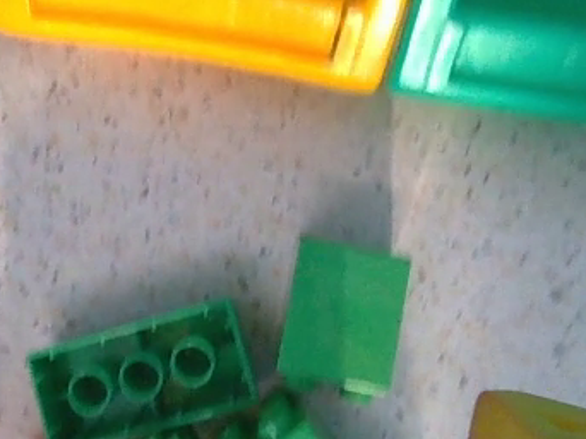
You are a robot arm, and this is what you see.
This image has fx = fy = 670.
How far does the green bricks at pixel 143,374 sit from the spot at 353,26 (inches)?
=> 4.7 inches
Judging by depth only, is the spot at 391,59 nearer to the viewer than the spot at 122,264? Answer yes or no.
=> Yes.
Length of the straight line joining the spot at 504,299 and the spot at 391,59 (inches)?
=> Just about 3.5 inches.
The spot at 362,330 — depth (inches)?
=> I'd estimate 7.6 inches.
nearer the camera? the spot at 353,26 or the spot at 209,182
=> The closer one is the spot at 353,26.
